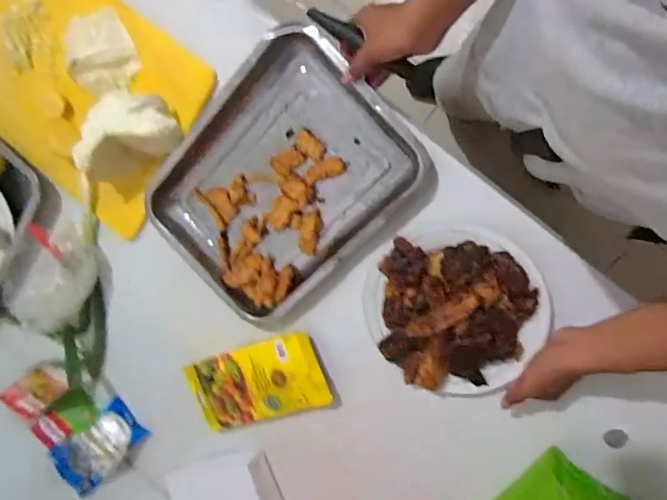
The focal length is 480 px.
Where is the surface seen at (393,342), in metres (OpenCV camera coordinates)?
(0.078, 0.120, 0.627)

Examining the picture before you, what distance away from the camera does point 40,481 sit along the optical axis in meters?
0.799

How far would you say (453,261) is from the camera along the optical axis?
1.857ft

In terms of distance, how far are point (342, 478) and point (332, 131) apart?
1.677ft

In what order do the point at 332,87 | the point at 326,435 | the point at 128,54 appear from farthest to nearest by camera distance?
1. the point at 326,435
2. the point at 128,54
3. the point at 332,87

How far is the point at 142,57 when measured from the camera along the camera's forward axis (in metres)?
0.658

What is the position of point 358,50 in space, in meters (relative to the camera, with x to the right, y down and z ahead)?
(0.028, -0.218, 0.526)

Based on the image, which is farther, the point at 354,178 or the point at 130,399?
the point at 130,399

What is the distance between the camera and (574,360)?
47.6 centimetres

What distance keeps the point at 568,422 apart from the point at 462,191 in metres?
0.396

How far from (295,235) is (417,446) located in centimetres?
37.2

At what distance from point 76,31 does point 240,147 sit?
0.277 m

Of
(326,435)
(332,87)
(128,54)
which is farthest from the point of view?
(326,435)

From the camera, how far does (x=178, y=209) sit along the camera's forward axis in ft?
2.237

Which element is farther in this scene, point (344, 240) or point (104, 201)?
point (104, 201)

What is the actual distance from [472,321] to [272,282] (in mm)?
272

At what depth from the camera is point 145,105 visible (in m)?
0.610

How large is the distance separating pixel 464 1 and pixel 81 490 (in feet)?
2.758

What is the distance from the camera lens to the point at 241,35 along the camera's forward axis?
0.668 meters

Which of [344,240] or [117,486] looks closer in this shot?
[344,240]

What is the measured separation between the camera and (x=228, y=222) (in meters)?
0.684

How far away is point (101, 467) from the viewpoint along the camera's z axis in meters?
0.772

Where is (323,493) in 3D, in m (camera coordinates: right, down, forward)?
(-0.015, 0.366, 0.723)
